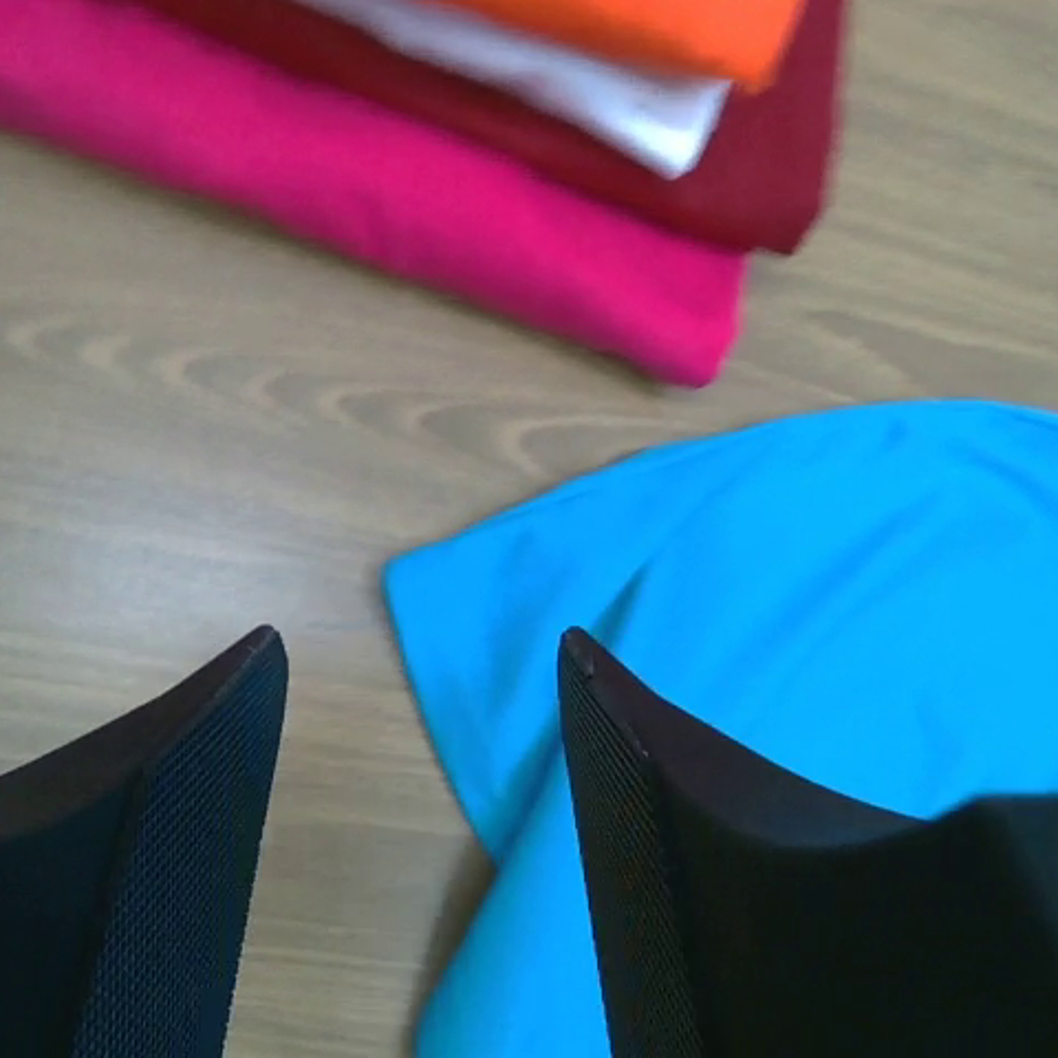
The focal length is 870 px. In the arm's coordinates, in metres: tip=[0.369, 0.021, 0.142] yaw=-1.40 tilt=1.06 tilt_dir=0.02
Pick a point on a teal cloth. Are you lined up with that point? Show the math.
Teal cloth: pixel (895, 594)
Where the gripper would land if it went straight down: (326, 664)
Gap right in the picture ≈ 0.210 m
Gap up in the picture ≈ 0.026 m
Picture right, in the arm's axes = (cos(yaw), sin(yaw)) = (cos(-1.40), sin(-1.40)) = (0.170, -0.985)
Picture up, in the arm's axes = (-sin(yaw), cos(yaw)) = (0.985, 0.170)
Move = gap right · picture right + gap up · picture up = 0.210 · (0.170, -0.985) + 0.026 · (0.985, 0.170) = (0.061, -0.202) m
New position = tip + move = (0.369, 0.021) + (0.061, -0.202) = (0.430, -0.181) m
Distance to move = √(0.061² + (-0.202)²) = 0.211 m
Lined up (within 0.02 m)? 0.211 ≥ 0.02, so no
